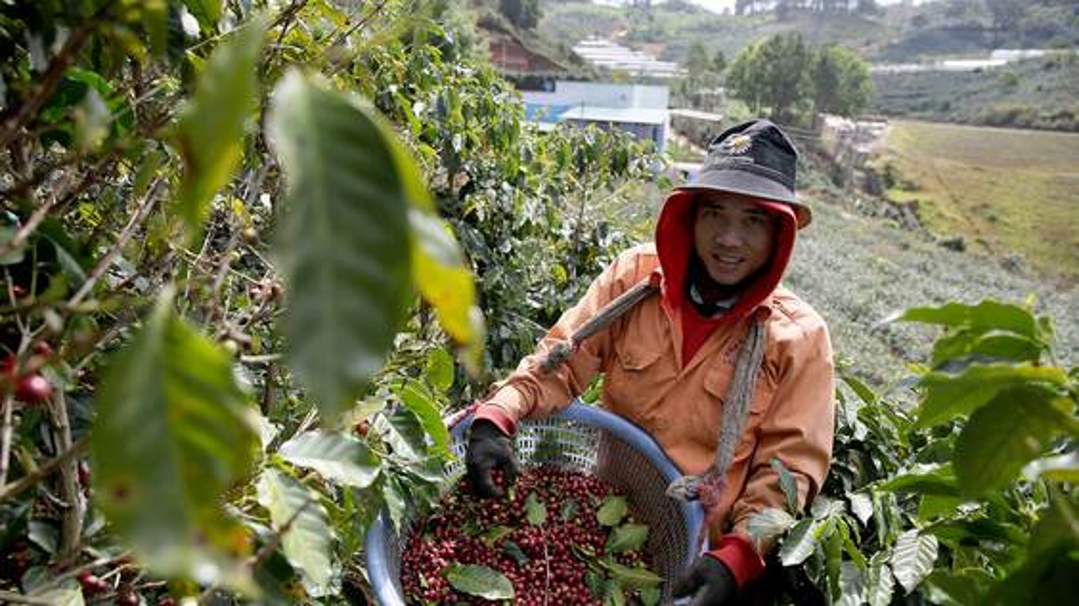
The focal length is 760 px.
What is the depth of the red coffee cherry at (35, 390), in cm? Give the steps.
Edge pixels: (15, 389), (52, 389)
Actual span ≈ 3.2 cm
Apparent span = 52 − 15 = 37 px
Distance = focal length × actual span / apparent span = 760 × 3.2 / 37 = 65.7 cm
